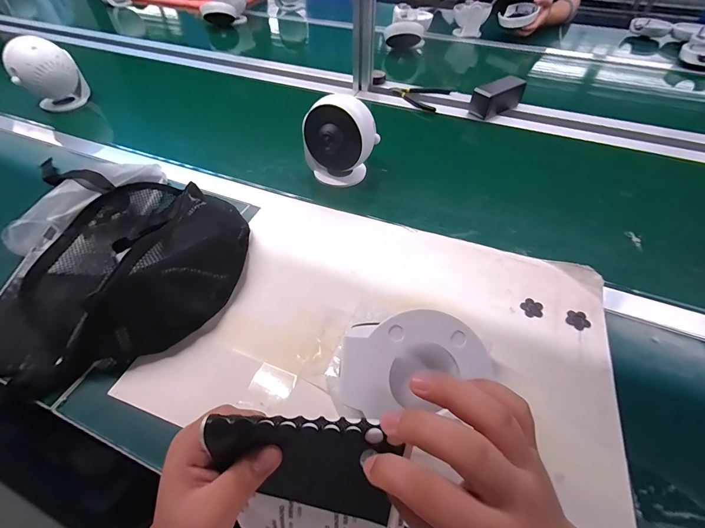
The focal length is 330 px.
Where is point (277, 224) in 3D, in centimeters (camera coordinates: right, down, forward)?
(-11.6, -6.0, 50.7)

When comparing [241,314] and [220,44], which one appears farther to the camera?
[220,44]

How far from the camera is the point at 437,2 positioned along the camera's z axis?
3.932 feet

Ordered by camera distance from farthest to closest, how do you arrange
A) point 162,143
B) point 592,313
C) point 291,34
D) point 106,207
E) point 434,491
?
point 291,34
point 162,143
point 106,207
point 592,313
point 434,491

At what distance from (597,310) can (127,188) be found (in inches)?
26.22

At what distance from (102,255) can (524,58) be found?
1340 millimetres

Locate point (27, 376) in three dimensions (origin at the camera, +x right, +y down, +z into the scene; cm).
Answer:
(-34.4, 11.9, 34.8)

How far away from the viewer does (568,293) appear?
421mm

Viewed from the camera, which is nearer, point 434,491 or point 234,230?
point 434,491

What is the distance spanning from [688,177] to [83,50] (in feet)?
4.63

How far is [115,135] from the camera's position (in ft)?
2.84

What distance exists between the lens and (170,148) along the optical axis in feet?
3.02

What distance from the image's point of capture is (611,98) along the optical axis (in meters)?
1.13

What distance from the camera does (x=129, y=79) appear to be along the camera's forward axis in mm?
863

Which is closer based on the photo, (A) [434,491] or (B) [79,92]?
(A) [434,491]

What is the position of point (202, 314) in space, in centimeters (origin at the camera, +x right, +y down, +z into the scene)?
(-17.5, 5.9, 38.3)

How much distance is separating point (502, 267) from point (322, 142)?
33.3 cm

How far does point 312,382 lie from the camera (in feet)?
1.13

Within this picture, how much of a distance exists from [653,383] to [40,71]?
118.1 centimetres

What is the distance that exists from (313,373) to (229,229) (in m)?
0.24

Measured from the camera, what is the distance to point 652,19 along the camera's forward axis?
1.13 meters

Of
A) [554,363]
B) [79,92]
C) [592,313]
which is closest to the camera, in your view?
[554,363]

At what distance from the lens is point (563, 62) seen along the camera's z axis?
1.20 m
